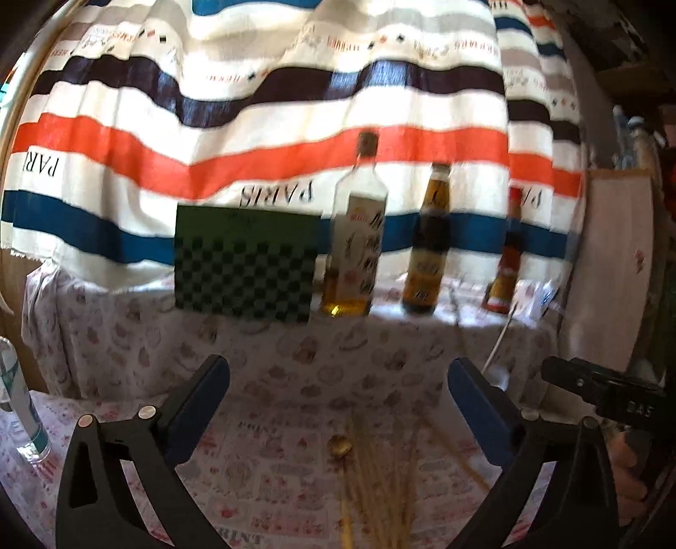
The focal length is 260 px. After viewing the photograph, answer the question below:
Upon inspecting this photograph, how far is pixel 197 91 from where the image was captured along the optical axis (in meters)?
0.306

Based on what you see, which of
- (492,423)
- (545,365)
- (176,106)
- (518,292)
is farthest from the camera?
(518,292)

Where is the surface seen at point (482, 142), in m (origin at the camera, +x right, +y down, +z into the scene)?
(0.224, -0.213, 0.310)

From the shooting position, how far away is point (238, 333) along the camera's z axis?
0.312m

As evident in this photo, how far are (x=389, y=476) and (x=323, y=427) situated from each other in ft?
0.382

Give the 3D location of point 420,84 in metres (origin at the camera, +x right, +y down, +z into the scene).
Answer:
(0.137, -0.323, 0.318)

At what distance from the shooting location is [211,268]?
27.5cm

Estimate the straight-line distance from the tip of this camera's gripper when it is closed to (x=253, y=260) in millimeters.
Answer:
185

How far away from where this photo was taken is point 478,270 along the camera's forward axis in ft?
1.157

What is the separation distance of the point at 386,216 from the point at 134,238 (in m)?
0.382

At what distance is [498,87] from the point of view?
27.5cm

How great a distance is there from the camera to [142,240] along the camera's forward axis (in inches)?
11.75

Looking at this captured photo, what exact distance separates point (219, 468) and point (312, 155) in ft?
1.443

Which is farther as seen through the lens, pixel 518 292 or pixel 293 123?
pixel 518 292

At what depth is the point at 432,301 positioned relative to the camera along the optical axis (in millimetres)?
388

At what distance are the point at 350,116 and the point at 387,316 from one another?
1.005 ft

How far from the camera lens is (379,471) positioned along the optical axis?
0.789 ft

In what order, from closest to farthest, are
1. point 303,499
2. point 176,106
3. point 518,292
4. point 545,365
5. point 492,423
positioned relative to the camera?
point 492,423 → point 545,365 → point 303,499 → point 176,106 → point 518,292

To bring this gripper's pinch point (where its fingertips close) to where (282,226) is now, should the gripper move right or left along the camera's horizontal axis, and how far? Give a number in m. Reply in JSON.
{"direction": "left", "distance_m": 0.059}

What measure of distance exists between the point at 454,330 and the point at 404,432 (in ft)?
0.557

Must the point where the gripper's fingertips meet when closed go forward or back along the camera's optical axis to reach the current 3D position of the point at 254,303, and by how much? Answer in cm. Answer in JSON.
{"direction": "forward", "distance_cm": 16.2}

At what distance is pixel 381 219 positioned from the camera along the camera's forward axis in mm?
336

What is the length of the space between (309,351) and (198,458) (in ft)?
0.659

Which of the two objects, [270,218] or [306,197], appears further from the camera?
[306,197]

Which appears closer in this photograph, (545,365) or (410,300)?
(545,365)

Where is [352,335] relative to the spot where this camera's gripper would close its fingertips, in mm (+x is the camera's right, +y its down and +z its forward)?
(22, 37, 210)

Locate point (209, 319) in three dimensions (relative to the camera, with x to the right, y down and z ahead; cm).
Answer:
(-16.4, 4.8, 30.4)
